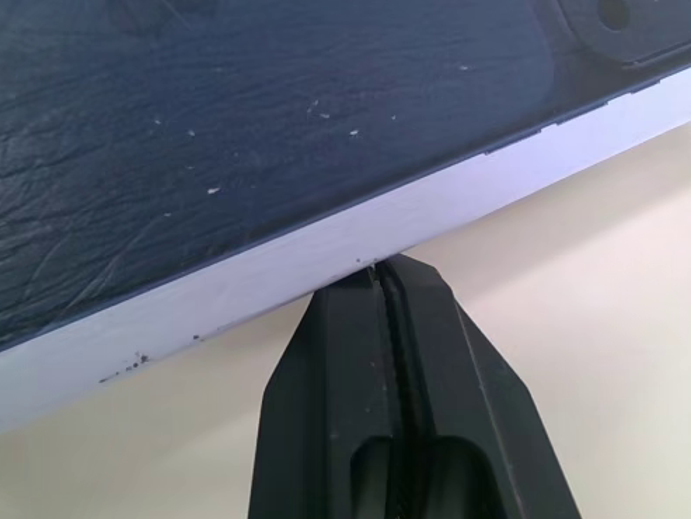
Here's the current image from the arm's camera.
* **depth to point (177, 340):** 7.3 centimetres
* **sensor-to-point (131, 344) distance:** 7.1 centimetres
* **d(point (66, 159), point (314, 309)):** 4.0 centimetres
